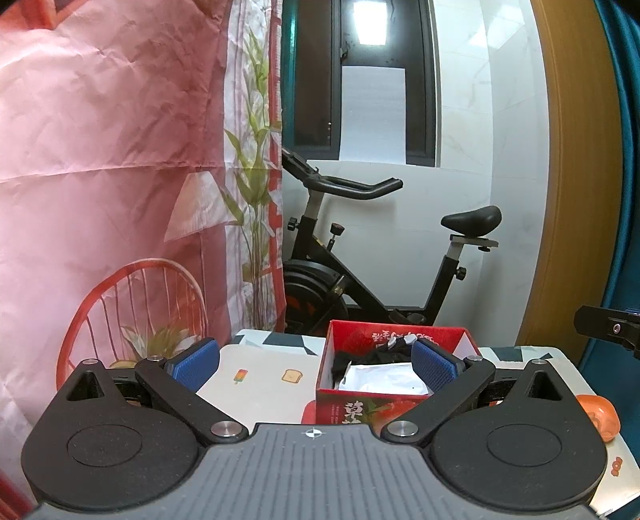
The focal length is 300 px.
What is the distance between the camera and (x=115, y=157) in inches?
12.64

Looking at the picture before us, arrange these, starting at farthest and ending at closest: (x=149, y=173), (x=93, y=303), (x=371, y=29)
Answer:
(x=371, y=29), (x=149, y=173), (x=93, y=303)

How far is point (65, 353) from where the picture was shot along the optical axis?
259 millimetres

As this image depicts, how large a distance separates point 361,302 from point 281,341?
1.665ft

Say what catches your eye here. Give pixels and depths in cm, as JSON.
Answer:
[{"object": "red strawberry-print box", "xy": [362, 408], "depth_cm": 42.3}, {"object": "pink printed backdrop", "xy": [100, 180], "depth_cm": 30.4}, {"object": "table", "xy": [264, 376], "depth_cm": 63.5}]

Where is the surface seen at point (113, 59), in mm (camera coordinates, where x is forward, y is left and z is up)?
(258, 274, 285)

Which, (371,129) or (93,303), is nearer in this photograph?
(93,303)

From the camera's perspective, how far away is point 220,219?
0.650 m

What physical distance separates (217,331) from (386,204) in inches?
38.35

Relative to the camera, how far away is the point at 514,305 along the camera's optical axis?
0.922 meters

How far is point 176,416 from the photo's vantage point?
2.55 inches

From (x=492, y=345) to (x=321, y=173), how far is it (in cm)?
110.5

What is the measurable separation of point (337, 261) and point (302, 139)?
75.4 centimetres

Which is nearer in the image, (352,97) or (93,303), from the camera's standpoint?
(93,303)

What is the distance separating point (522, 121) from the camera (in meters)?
0.815

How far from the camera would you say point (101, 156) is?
0.970 feet

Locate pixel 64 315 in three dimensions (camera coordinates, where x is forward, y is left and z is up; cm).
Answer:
(26.1, 29.9, -5.5)

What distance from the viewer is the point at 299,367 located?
0.678 m
